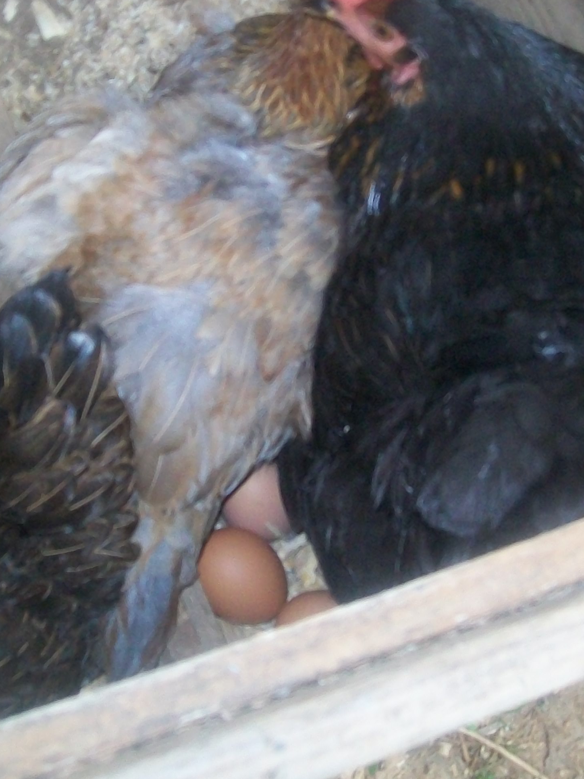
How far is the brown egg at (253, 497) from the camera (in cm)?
79.9
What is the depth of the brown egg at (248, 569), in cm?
77.8
